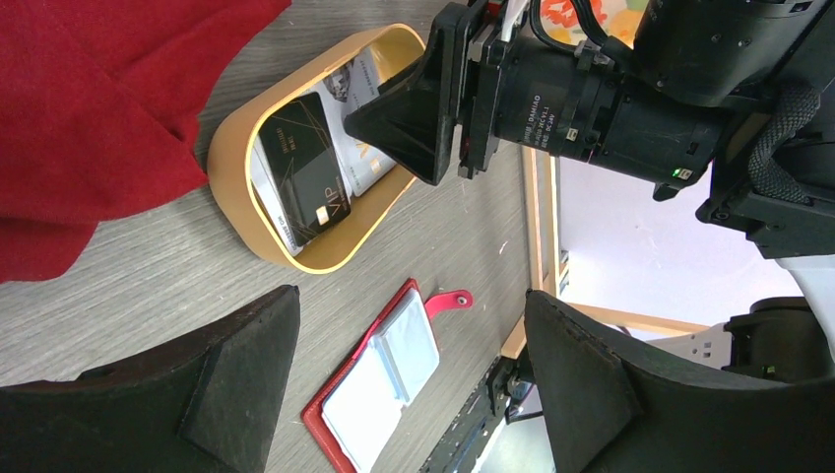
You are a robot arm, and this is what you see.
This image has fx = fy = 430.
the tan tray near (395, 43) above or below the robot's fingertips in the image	above
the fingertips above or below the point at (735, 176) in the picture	below
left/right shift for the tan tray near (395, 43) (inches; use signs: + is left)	0.5
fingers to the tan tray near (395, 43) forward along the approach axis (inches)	8.9
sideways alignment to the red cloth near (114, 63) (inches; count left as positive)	5.0
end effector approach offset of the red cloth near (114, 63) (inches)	3.6
